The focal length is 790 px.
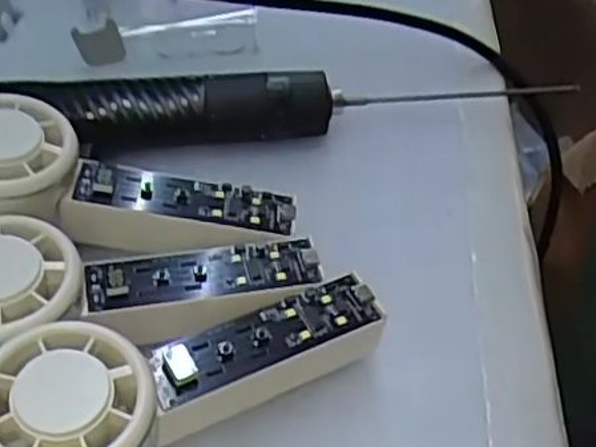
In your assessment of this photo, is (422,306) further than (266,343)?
Yes

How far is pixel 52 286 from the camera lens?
28.8 centimetres

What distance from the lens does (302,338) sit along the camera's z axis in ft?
0.962

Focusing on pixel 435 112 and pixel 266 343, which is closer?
pixel 266 343

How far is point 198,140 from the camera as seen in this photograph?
0.402 meters

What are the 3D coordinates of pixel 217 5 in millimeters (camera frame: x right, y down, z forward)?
(-41, -111, 404)

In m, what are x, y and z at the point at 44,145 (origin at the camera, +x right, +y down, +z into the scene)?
(-0.101, -0.031, 0.314)

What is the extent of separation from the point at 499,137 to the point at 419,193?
0.075 metres

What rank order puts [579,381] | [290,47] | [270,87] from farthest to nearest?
[579,381] → [290,47] → [270,87]

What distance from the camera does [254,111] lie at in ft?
1.280

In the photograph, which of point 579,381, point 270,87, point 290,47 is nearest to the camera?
point 270,87

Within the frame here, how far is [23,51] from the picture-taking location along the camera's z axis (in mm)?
458

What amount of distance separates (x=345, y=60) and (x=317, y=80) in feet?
0.202

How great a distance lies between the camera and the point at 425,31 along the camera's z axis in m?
0.431

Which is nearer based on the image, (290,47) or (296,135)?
(296,135)

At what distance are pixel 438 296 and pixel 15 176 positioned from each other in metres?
0.185

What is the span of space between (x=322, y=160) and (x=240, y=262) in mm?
95

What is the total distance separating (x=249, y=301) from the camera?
12.22 inches

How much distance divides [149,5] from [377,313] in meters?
0.227

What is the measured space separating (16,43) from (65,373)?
271 millimetres

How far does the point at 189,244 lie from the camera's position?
13.18 inches

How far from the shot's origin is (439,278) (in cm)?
35.8

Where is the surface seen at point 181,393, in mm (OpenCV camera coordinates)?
(-41, 59, 275)
